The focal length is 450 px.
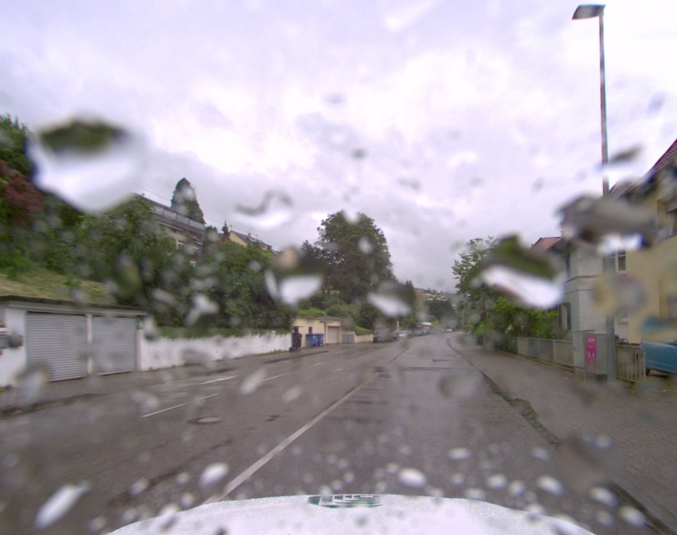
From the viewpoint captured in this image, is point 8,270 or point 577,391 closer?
point 577,391

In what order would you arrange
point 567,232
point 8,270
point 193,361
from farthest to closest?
1. point 567,232
2. point 8,270
3. point 193,361

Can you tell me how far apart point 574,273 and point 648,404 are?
20270 millimetres

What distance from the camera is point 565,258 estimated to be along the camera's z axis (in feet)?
94.7

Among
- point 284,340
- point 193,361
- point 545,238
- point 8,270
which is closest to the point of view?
point 193,361

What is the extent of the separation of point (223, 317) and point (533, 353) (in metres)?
16.2

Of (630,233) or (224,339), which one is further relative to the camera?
(224,339)

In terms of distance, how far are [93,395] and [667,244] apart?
1942 centimetres

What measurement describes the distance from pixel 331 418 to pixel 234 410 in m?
2.02

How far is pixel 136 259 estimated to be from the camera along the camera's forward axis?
18.6 m

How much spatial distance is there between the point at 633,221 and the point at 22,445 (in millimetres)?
23230

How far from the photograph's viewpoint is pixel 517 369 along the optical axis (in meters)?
15.5

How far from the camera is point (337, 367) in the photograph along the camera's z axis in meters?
17.6

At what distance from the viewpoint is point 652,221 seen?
1741 cm

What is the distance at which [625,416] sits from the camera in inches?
280

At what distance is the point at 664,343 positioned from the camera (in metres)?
11.7

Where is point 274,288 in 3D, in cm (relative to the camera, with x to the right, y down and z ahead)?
(-459, 163, 3173)

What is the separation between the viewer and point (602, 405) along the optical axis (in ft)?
26.7

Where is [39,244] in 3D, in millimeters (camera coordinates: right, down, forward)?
(-20699, -1434, 31400)

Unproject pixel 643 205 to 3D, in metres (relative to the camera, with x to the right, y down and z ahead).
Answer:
(12.06, -2.32, 18.26)

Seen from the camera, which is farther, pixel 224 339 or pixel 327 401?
pixel 224 339

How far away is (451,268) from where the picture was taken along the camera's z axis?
29761 millimetres

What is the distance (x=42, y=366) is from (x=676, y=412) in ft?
51.8
